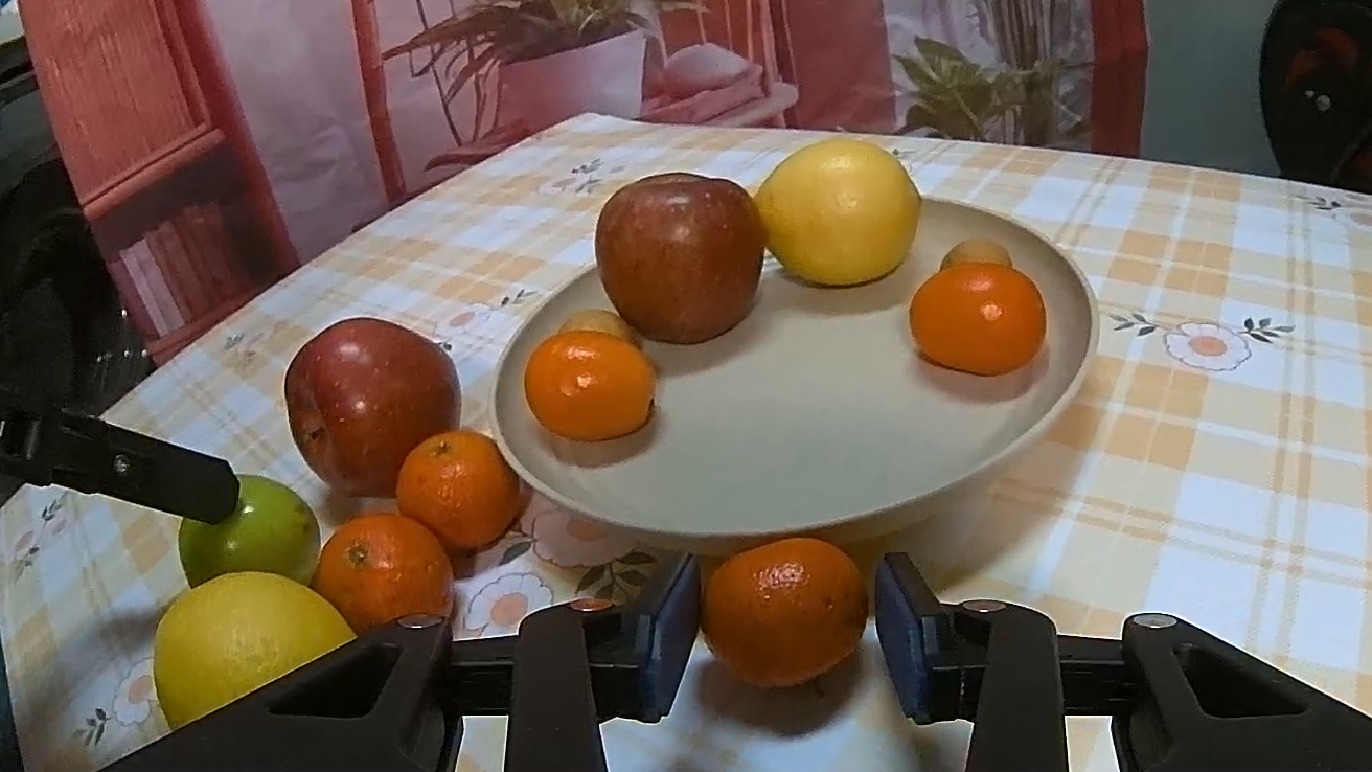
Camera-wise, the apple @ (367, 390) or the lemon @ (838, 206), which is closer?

The apple, it seems.

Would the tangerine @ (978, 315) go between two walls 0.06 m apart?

Yep.

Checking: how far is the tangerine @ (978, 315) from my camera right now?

It's about 0.229 m away.

